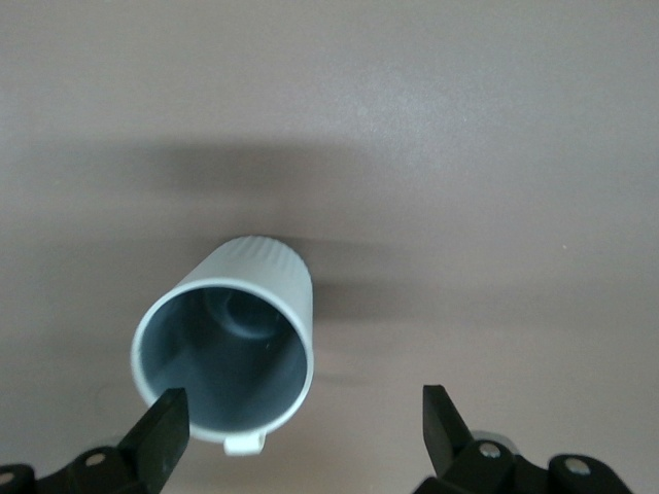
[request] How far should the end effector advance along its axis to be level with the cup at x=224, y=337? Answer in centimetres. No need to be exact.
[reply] 10 cm.
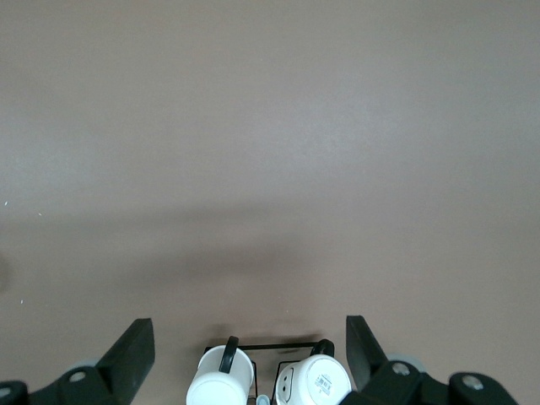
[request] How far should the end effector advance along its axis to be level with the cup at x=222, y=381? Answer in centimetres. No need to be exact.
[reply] 27 cm.
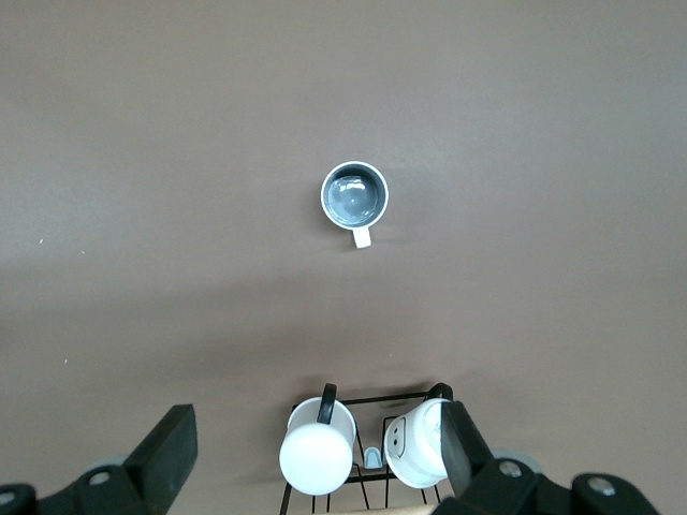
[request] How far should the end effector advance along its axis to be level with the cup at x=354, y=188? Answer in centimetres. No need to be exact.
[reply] 43 cm.
